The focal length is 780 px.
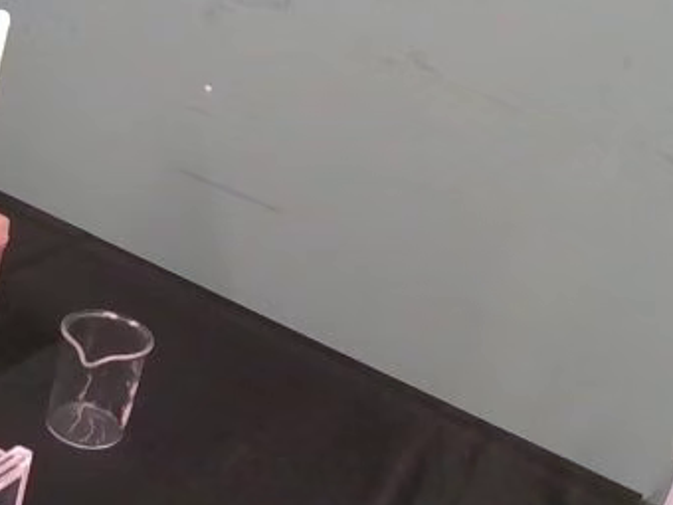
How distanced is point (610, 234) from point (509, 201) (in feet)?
0.303

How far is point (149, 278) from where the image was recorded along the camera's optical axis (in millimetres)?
493

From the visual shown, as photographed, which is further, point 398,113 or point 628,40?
point 398,113

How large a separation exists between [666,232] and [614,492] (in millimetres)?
313

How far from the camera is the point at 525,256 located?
73.3 cm

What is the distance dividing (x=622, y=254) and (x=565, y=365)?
0.117 m

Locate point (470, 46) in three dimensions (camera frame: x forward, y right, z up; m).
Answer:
(0.700, 0.115, 0.178)

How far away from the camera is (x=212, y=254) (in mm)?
817

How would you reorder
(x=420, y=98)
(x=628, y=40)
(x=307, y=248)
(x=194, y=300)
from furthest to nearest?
(x=307, y=248)
(x=420, y=98)
(x=628, y=40)
(x=194, y=300)

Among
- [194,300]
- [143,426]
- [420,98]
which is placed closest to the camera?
[143,426]

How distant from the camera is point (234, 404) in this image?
0.399m

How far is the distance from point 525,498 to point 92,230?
0.589 meters

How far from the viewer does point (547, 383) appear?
0.758 meters

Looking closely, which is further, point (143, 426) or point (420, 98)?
point (420, 98)

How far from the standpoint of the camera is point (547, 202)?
0.716 meters

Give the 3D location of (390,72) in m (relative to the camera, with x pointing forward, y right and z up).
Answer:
(0.723, 0.048, 0.162)

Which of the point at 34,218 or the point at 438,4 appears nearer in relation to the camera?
the point at 34,218

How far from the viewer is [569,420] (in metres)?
0.761

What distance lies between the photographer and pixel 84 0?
2.558 feet

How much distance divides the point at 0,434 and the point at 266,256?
1.626ft

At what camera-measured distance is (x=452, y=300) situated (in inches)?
29.95

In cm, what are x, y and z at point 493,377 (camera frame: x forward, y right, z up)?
(77.0, 15.3, -12.3)

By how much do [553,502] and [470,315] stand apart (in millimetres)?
344
